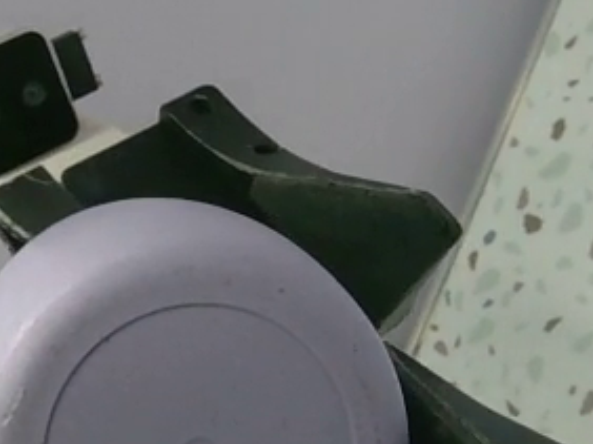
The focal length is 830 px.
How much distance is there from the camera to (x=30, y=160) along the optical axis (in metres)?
0.28

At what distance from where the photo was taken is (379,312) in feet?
0.70

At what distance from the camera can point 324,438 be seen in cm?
10.7

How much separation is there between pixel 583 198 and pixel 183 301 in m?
0.64

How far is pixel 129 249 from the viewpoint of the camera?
104 millimetres

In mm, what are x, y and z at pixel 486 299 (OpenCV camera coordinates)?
(164, 69, 757)

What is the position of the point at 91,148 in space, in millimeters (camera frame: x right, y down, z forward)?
(-69, -25, 274)

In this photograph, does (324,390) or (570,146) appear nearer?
(324,390)

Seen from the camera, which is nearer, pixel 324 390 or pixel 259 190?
pixel 324 390

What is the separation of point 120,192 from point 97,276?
15.5cm

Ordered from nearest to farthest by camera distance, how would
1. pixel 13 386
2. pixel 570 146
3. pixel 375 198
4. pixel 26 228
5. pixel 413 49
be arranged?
pixel 13 386 < pixel 375 198 < pixel 26 228 < pixel 570 146 < pixel 413 49

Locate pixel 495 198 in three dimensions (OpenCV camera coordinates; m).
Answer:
(0.176, -0.020, 0.783)

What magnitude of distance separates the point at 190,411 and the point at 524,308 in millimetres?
649

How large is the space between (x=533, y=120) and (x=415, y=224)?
0.61 meters

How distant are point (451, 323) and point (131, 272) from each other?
710mm

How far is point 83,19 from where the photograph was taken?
2.137 ft

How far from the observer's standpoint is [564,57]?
755 mm

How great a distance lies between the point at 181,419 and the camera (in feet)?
0.34

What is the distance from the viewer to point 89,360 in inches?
3.93

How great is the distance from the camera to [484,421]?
4.10 inches

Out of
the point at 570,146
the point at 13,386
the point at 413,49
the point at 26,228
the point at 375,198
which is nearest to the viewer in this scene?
the point at 13,386

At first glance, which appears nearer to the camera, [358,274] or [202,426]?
[202,426]
